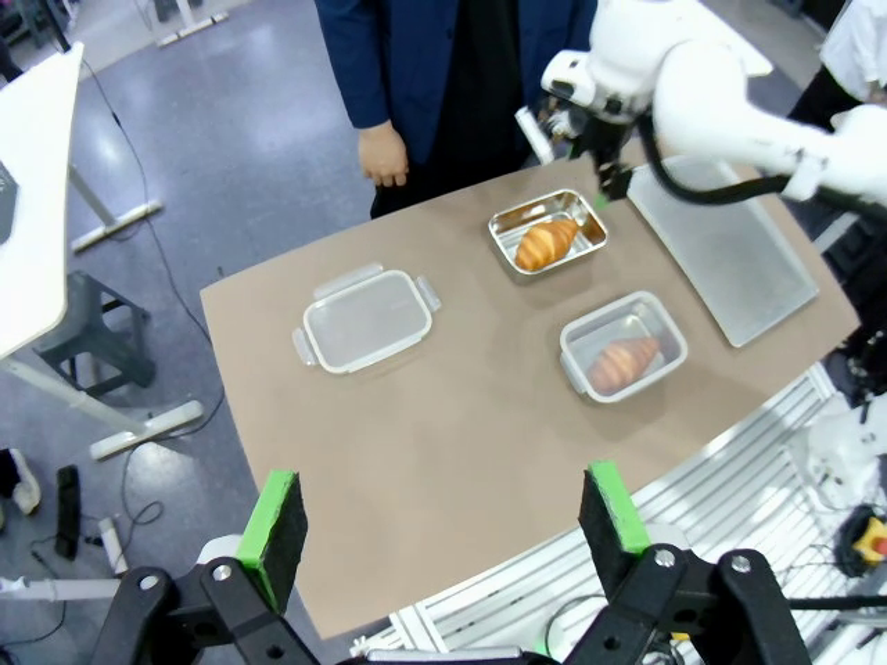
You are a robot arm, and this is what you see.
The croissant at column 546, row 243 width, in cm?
Maybe 6.9cm.

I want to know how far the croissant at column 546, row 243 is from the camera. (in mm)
797mm, roughly.

